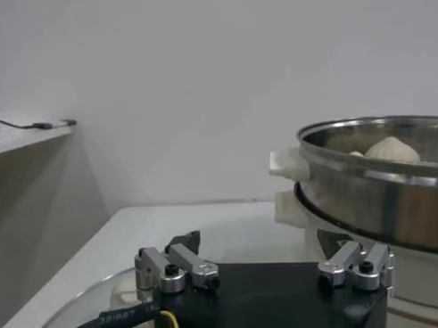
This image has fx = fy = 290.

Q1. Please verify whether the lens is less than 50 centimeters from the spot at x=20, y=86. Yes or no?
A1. no

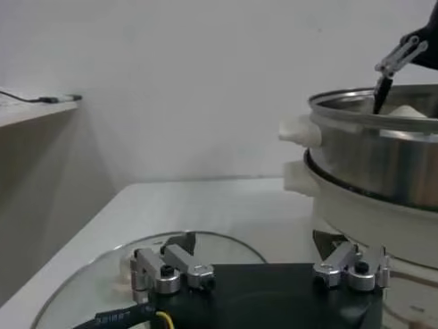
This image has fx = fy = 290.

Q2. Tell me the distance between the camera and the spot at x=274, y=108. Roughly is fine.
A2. About 66 centimeters from the camera.

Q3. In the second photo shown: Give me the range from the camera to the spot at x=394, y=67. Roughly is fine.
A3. It's about 36 centimeters away.

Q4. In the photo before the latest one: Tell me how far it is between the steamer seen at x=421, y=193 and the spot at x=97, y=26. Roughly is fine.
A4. Best guess: 68 centimeters.

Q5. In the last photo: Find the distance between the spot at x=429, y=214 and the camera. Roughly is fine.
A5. Approximately 22 centimeters.

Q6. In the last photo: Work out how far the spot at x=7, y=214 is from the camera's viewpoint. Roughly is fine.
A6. Roughly 82 centimeters.

